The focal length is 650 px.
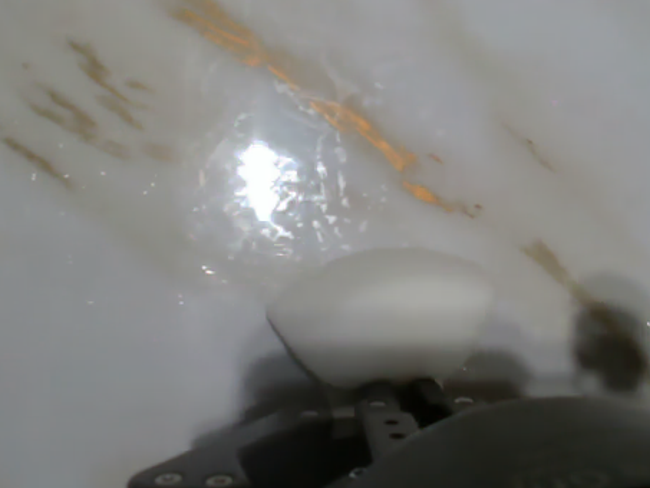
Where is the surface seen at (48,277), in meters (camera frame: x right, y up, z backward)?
(-0.094, -0.011, -0.217)

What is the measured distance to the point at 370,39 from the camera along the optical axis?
227mm

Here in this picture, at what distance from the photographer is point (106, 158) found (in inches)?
8.65

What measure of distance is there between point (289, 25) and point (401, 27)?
0.128ft

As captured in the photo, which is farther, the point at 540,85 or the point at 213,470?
the point at 540,85

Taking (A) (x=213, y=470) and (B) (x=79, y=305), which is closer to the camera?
(A) (x=213, y=470)

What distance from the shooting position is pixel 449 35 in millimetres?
229

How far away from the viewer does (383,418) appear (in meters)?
0.13

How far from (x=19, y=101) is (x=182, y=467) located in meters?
0.16

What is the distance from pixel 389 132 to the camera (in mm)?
226

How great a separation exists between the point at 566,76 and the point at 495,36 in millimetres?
28

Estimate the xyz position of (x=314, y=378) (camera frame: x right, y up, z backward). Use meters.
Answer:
(-0.003, -0.046, -0.221)

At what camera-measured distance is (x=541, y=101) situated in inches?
9.07

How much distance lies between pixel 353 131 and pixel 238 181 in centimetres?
4.3

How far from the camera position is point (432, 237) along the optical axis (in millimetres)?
226

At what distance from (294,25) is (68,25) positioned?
0.08 m

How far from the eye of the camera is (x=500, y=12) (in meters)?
0.23

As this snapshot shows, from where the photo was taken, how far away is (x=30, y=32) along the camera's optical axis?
0.720ft

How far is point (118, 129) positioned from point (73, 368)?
8.3 cm

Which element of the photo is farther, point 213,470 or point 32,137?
point 32,137

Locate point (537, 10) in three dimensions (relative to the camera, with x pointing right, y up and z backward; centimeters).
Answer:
(7.4, 8.1, -23.1)
